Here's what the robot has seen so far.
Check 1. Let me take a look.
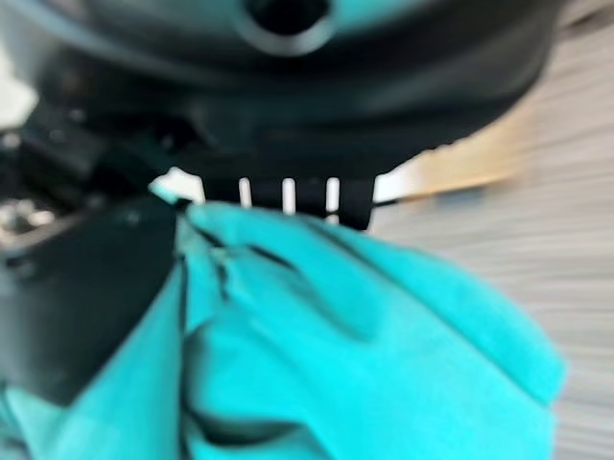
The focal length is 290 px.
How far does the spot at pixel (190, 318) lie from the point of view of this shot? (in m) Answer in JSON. {"result_m": 0.094}
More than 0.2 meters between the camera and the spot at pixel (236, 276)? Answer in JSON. {"result": false}
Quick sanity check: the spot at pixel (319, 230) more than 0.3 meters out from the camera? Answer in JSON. {"result": false}
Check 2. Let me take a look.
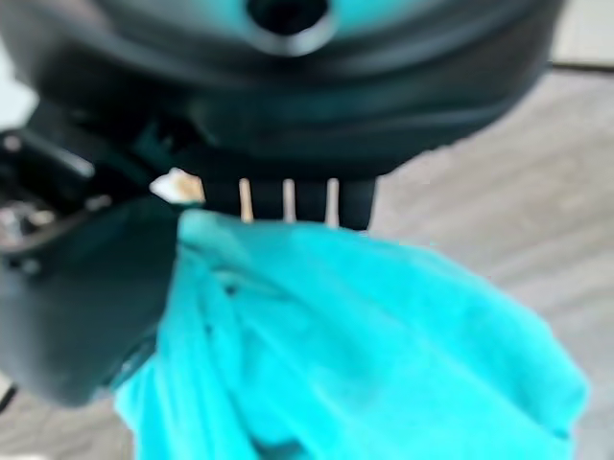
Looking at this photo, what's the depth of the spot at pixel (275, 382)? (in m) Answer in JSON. {"result_m": 0.106}
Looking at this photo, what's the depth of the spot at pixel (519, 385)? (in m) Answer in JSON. {"result_m": 0.141}
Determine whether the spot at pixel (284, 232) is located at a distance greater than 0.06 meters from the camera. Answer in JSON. {"result": true}
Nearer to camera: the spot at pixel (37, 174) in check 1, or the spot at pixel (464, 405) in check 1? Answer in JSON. {"result": "spot at pixel (37, 174) in check 1"}
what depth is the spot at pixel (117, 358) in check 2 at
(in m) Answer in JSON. {"result_m": 0.078}
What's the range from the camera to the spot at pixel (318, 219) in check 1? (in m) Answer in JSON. {"result_m": 0.116}
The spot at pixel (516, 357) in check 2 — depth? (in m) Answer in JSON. {"result_m": 0.141}
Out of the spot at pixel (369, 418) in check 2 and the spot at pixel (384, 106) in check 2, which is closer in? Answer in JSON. {"result": "spot at pixel (384, 106) in check 2"}
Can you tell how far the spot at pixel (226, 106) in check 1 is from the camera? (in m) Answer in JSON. {"result_m": 0.063}
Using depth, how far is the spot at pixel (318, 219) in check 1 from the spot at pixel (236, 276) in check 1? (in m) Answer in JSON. {"result_m": 0.039}
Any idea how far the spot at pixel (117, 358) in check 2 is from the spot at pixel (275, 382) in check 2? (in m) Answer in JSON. {"result_m": 0.052}
